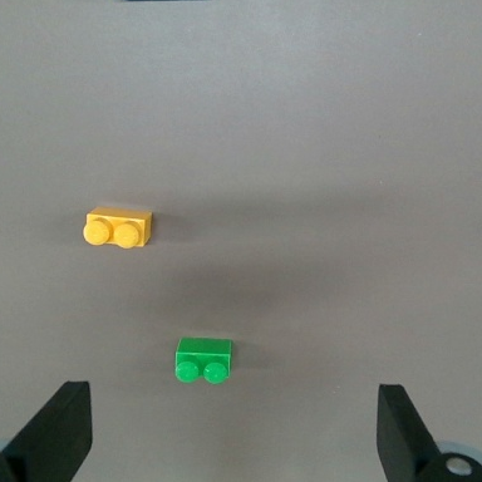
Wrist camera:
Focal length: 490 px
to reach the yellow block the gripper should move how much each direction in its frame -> left by 15 centimetres / up by 1 centimetre / forward by 35 centimetres
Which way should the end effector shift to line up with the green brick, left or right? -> left
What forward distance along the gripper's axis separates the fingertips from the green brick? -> 39 centimetres
